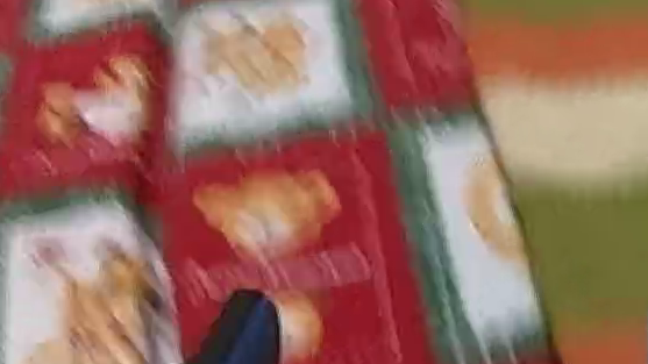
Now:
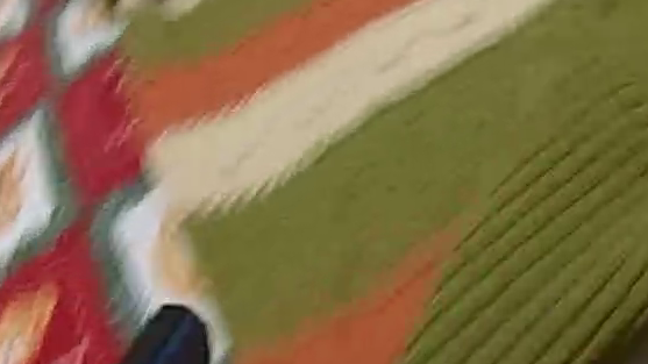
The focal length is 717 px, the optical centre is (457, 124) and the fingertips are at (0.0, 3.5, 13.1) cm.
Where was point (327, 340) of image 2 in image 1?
[638, 344]
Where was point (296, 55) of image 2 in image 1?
[637, 66]
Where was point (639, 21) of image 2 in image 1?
out of view
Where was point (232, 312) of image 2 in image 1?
[544, 285]
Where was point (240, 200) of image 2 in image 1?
[570, 182]
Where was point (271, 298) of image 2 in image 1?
[595, 287]
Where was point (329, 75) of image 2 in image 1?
out of view
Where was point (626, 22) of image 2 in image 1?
out of view
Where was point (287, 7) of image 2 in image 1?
[630, 14]
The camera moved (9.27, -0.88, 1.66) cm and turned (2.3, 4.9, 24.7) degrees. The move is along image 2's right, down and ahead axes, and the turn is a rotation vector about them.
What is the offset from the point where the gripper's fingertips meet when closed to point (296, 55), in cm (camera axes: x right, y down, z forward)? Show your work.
In image 1: (637, 66)
Lens distortion: small
Corrected for the turn = (637, 66) rotated by (-2.3, -4.9, -24.7) degrees = (541, 39)
Parallax in x = 541 - 296 = 245 px
Pixels from centre = 541 - 457 = 84 px
Depth = (focal length * move right - pixels from centre * move ahead) / parallax = (717 * 9.27 - 84 * 1.66) / 245 = (6646.59 - 139.44) / 245 = 6507.15 / 245 = 26.6 cm
Right of the camera = (x - centre x) * depth / focal length = (296 - 457) * 26.6 / 717 = -6.0 cm
Down from the camera = (y - centre y) * depth / focal length = (55 - 124) * 26.6 / 717 = -2.6 cm
Offset = (right, down, depth) - fingertips = (-6.0, -2.6, 26.6) - (0.0, 3.5, 13.1) = (-6.0, -6.1, 13.5) cm
Would the fingertips close on that exact spot? no
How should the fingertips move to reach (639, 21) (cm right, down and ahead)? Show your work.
In image 1: out of view, so can't triangulate
Estimated depth ~ 24.0 cm
Right of the camera ~ 6.3 cm
Down from the camera ~ -3.6 cm
Offset = (right, down, depth) - fingertips = (6.3, -3.6, 24.0) - (0.0, 3.5, 13.1) = (6.3, -7.1, 10.9) cm
Would the fingertips close on that exact spot? no
